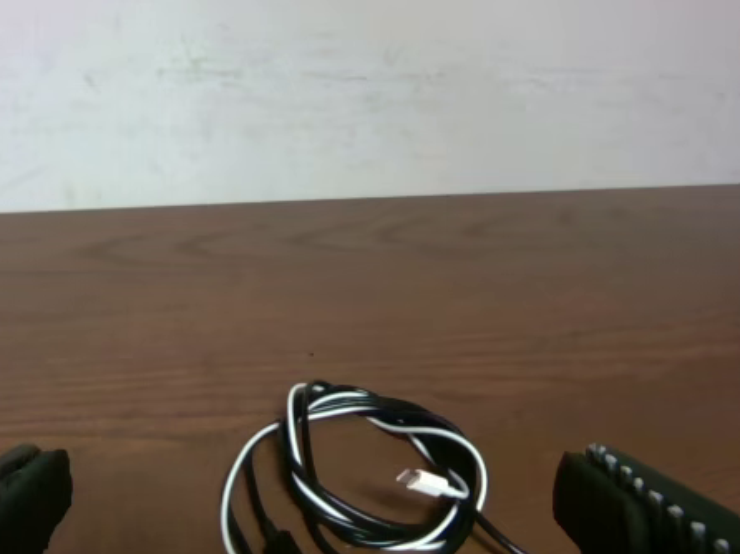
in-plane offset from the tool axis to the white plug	Right by 6 cm; down by 15 cm.
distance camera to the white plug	29 cm.
